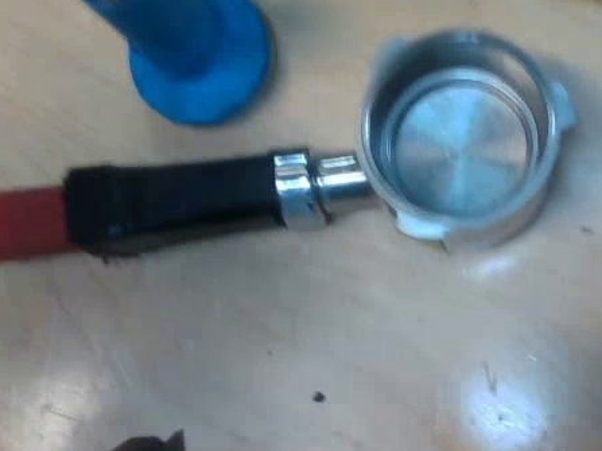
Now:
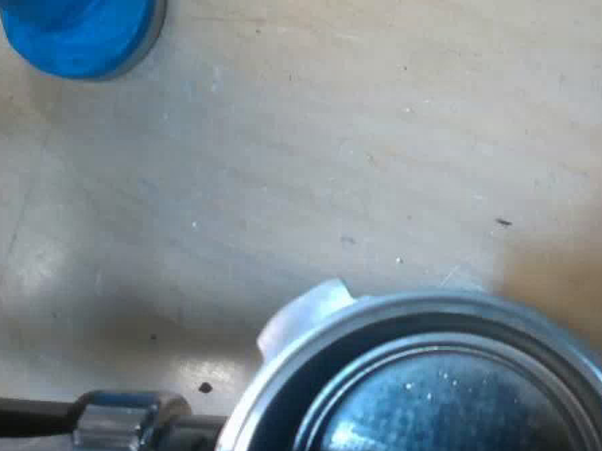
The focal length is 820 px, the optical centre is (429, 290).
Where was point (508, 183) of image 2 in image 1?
[587, 193]
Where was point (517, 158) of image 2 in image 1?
[593, 170]
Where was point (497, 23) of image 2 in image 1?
[568, 61]
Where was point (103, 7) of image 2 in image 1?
[228, 60]
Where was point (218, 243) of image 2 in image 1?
[326, 261]
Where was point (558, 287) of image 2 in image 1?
out of view
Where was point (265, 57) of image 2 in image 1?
hidden
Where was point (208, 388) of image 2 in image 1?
[319, 393]
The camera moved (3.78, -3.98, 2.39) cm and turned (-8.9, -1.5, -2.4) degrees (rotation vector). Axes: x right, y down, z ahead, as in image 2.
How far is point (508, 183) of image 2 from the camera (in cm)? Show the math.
Same point in image 1: (587, 193)
Lens distortion: small
Corrected for the turn = (587, 193) rotated by (8.9, 1.5, 2.4) degrees = (621, 67)
Shift in y = 67 - 183 = -116 px
Pixels from centre = 67 - 290 = -223 px
Depth = (focal length × move down - pixels from centre × move ahead) / shift = (820 × (-3.98) - (-223) × 2.39) / (-116) = (-3263.6 - (-532.97)) / (-116) = -2730.63 / (-116) = 23.5 cm
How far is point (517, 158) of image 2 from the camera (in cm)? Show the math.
Same point in image 1: (593, 170)
Lens distortion: small
Corrected for the turn = (593, 170) rotated by (8.9, 1.5, 2.4) degrees = (630, 43)
Shift in y = 43 - 158 = -115 px
Pixels from centre = 43 - 290 = -247 px
Depth = (focal length × move down - pixels from centre × move ahead) / shift = (820 × (-3.98) - (-247) × 2.39) / (-115) = (-3263.6 - (-590.33)) / (-115) = -2673.27 / (-115) = 23.2 cm
